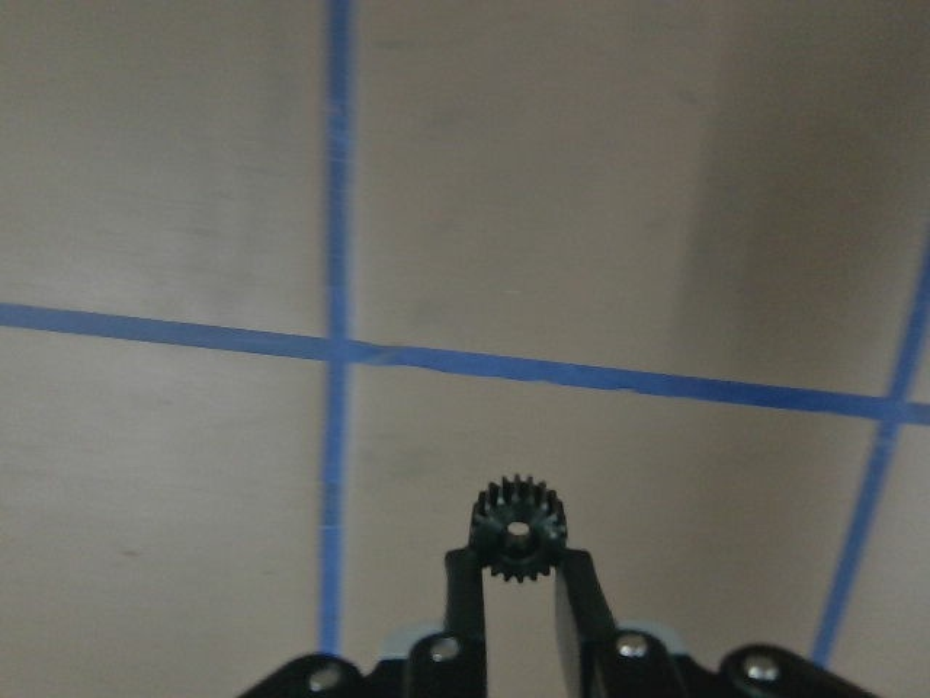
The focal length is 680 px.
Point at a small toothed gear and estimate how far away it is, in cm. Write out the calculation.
Position in the image: (518, 537)
Edge pixels: (513, 577), (524, 478)
Apparent span = √((524 - 513)² + (577 - 478)²) = 100 px
Real span ≈ 2.3 cm
Distance = focal length × real span / apparent span = 680 × 2.3 / 100 = 15.6 cm
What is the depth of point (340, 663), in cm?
10.9
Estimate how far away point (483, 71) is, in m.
0.252
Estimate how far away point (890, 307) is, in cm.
28.0
